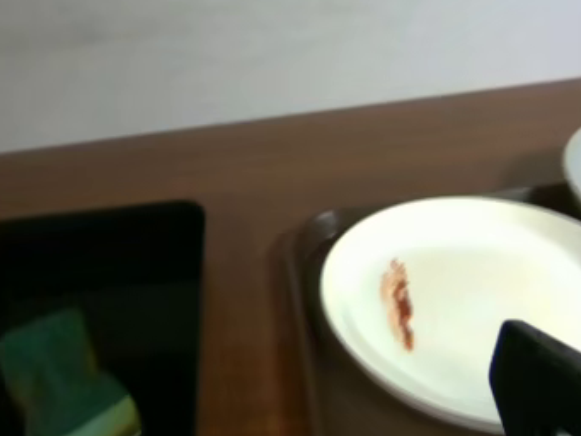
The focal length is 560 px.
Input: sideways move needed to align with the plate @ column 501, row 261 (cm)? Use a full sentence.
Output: The lateral move that lines the hand up with the plate @ column 501, row 261 is 18.6 cm to the right.
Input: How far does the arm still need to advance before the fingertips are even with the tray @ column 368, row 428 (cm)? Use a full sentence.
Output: Projected onto the approach axis, the distance from the fingertips to the tray @ column 368, row 428 comes to 12.1 cm.
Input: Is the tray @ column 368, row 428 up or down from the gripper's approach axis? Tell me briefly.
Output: It's down in the gripper's frame.
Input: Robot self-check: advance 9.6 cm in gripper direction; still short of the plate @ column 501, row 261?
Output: Yes
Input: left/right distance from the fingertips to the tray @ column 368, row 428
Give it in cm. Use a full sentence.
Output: Taken left-right from the claw, the tray @ column 368, row 428 is located 7.4 cm to the right.
